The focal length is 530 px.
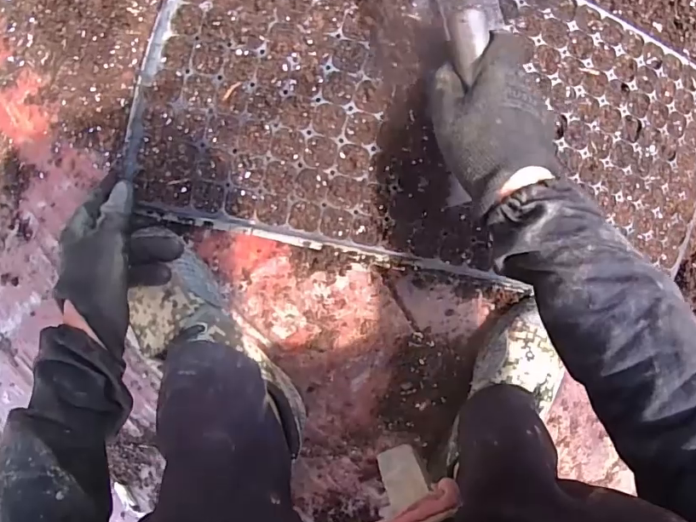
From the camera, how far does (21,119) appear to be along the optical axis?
1.284 feet

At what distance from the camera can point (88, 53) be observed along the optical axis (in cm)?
37.4

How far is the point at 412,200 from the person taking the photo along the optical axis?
41.1 cm

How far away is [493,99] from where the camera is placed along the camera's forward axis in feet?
1.00

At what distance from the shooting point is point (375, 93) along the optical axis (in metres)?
0.38

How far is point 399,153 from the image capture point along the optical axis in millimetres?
396

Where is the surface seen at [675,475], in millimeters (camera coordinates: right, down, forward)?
(180, 119, 233)

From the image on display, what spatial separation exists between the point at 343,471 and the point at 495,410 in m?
0.22

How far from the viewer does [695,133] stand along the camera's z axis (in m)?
0.42

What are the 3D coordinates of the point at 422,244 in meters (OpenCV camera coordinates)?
(0.060, -0.014, 0.425)

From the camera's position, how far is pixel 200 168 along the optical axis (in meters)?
0.38

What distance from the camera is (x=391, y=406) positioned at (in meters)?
0.52

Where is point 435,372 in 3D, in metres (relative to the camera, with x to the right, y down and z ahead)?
(0.086, 0.111, 0.507)

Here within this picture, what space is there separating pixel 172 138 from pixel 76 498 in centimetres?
25.5

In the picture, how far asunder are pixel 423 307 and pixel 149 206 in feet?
0.86

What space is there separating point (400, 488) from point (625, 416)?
0.25 metres

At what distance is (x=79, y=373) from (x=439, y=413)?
0.35 meters
